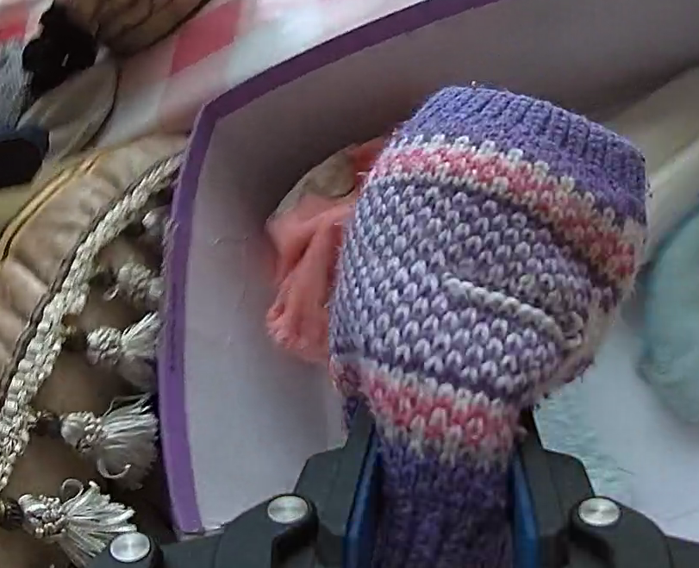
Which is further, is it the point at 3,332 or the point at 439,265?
the point at 3,332

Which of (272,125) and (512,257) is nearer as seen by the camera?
(512,257)

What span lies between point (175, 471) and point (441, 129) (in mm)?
154

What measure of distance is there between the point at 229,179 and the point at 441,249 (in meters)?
0.201

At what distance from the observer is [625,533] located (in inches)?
2.59

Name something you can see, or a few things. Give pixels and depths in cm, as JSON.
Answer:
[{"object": "silver tasselled fringe", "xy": [34, 382], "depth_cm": 18.1}]

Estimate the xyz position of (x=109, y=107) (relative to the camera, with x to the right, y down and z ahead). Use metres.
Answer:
(-0.183, -0.128, 0.351)

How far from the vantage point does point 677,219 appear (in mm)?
231

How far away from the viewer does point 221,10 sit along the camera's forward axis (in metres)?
0.337

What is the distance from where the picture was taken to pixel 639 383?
0.223m

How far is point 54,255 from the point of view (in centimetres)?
21.4

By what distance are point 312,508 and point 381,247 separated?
54 millimetres

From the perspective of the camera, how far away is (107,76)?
1.167 ft

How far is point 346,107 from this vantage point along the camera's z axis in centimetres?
26.7

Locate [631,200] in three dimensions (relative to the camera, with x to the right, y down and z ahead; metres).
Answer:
(0.059, -0.018, 0.100)

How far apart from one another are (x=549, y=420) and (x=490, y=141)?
171 millimetres

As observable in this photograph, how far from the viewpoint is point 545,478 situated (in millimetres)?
84
